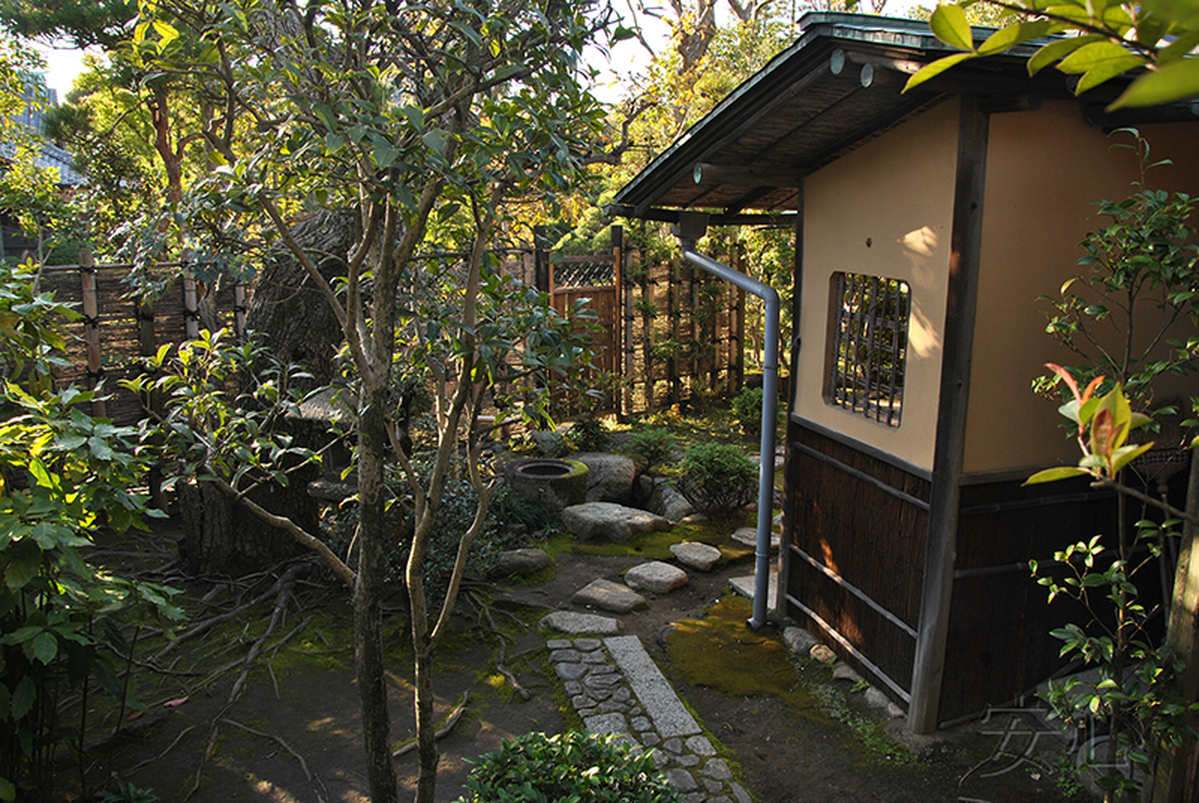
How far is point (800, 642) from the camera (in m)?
5.547
